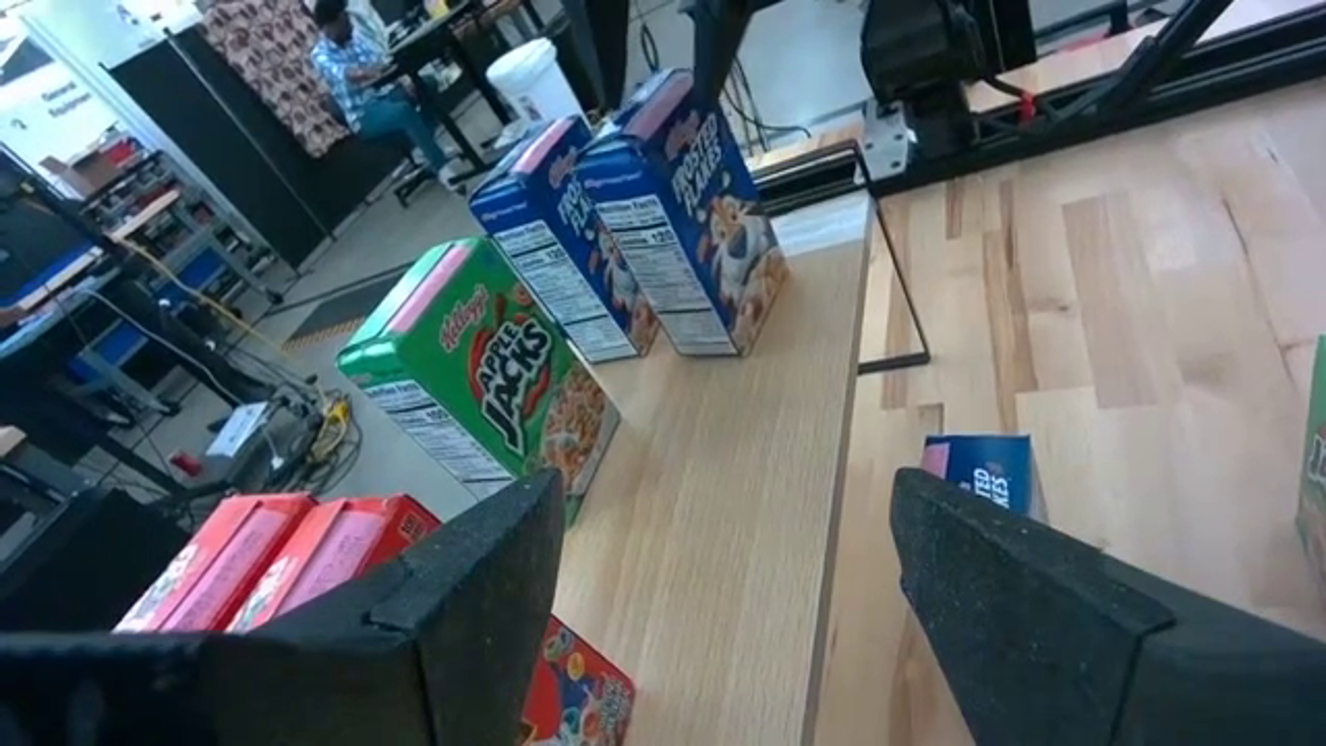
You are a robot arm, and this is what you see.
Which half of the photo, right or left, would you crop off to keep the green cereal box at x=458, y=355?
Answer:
right
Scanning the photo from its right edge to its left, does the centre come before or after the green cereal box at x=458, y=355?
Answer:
before
